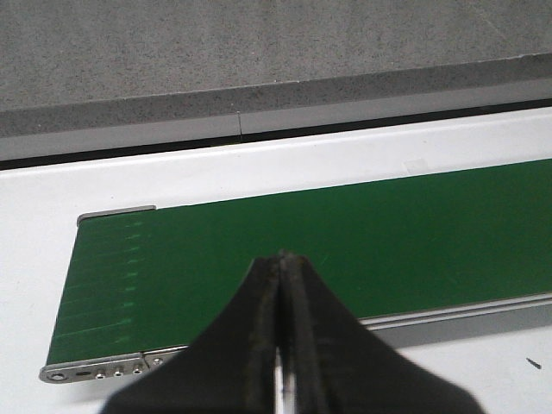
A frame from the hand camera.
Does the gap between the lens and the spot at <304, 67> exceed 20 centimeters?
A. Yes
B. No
A.

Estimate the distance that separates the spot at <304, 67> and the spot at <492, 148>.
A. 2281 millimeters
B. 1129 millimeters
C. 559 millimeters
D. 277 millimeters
D.

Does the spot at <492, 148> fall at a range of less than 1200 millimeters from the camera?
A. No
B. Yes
B.

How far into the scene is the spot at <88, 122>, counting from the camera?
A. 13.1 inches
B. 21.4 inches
B.

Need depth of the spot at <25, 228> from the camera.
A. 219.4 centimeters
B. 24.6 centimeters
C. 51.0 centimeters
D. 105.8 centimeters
C.

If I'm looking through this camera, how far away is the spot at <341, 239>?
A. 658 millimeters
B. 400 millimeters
B.

